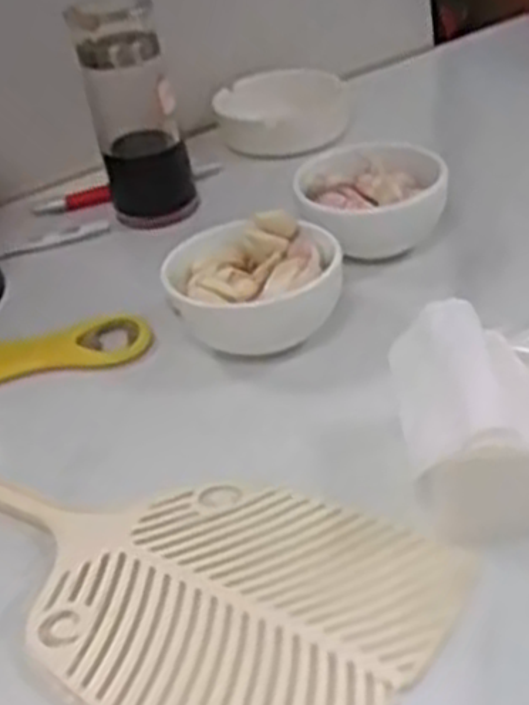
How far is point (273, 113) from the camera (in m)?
0.84
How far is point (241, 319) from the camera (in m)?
0.58
